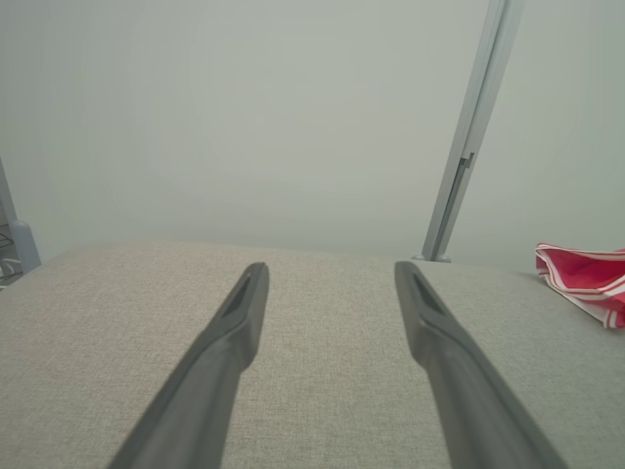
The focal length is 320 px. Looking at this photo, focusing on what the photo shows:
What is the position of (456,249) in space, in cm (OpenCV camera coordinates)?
(36.5, 3.9, 79.8)

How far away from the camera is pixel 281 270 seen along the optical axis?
0.416m

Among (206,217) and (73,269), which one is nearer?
(73,269)

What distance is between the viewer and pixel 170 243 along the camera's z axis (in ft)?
1.586

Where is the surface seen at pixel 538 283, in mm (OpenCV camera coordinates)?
(329, 73, 445)

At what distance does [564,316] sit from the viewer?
0.364 metres

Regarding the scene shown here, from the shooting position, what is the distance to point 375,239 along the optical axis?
30.49 inches

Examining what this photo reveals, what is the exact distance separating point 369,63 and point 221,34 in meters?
0.280

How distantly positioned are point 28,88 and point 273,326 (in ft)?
2.290

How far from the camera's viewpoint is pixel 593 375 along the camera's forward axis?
0.278 meters

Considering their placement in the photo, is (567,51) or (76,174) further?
(76,174)

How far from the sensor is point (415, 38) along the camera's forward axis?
0.590 metres

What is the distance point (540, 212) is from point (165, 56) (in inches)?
34.97

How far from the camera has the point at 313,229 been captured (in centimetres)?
76.0

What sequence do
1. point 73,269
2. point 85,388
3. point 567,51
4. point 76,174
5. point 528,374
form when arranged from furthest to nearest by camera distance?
point 76,174 > point 567,51 > point 73,269 > point 528,374 > point 85,388

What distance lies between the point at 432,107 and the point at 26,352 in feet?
2.314

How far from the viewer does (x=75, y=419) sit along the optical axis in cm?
22.3

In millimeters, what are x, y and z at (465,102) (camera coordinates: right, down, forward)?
(317, -273, 638)

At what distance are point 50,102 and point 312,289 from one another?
0.654m

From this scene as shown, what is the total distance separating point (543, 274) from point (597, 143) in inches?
18.08

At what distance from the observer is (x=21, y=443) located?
20.7 centimetres

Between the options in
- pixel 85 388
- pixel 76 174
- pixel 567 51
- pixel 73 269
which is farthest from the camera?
pixel 76 174
